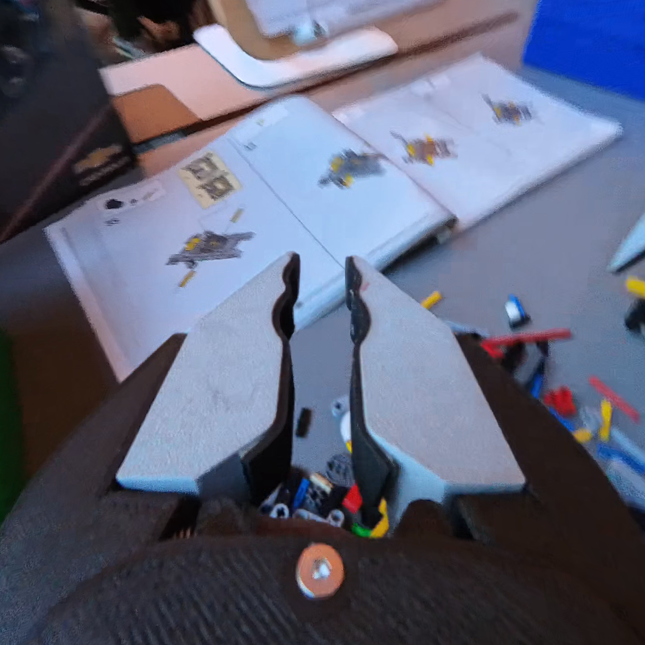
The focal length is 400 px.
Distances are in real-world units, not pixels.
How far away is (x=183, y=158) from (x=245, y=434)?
0.353 meters

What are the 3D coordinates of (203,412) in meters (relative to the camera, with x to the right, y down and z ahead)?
(-0.023, 0.017, 0.077)

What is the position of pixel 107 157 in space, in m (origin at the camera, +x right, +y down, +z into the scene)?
(-0.182, -0.140, 0.323)

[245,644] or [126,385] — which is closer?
[245,644]

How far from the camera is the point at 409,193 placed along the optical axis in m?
0.301

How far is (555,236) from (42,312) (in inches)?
15.38

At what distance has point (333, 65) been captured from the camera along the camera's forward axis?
17.99 inches

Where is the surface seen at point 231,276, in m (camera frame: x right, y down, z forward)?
(-0.067, -0.034, 0.284)

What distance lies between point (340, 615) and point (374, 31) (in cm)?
64.1

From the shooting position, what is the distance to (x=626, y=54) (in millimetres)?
419

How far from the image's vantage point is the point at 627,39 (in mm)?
408

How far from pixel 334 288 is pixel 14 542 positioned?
0.225 metres

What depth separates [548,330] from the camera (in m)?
0.274

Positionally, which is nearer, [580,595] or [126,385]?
[580,595]

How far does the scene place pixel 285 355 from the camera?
0.090 meters

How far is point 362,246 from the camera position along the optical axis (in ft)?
0.932

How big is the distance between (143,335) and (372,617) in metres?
0.245

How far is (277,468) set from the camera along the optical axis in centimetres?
7.7

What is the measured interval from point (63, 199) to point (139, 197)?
58 mm

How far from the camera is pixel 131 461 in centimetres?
6.9

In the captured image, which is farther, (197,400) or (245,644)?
(197,400)
